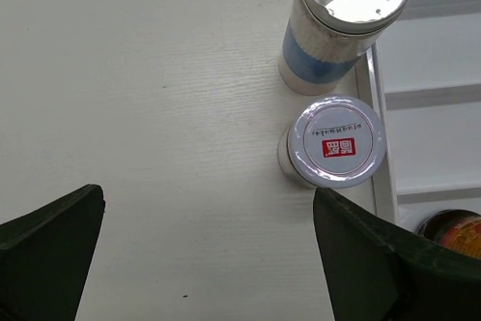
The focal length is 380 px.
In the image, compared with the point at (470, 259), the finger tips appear higher.
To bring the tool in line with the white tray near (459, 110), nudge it right.
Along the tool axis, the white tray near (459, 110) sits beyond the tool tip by 15.3 cm.
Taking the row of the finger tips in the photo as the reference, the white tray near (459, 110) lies above it.
